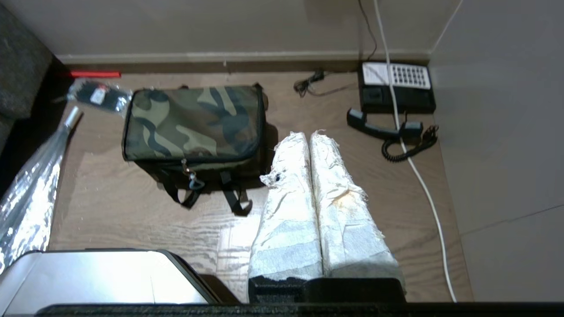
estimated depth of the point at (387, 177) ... 75.7 cm
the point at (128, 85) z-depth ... 91.3 cm
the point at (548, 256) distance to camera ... 44.8 cm
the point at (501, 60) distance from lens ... 54.9 cm
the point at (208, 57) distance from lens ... 85.8 cm
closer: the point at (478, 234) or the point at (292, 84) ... the point at (478, 234)
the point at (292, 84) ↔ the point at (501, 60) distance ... 52.2 cm
